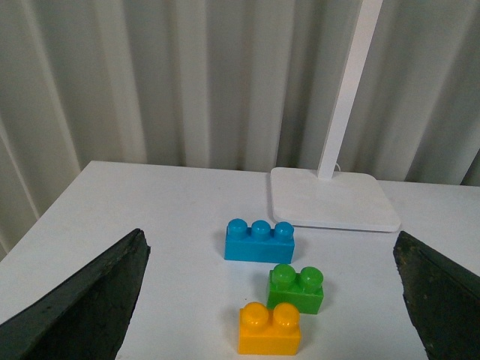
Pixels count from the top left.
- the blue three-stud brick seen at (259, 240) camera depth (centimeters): 40.6
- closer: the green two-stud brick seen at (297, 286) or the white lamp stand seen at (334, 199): green two-stud brick
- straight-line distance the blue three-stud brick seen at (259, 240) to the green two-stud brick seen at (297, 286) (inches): 3.2
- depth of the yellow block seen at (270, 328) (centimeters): 30.1
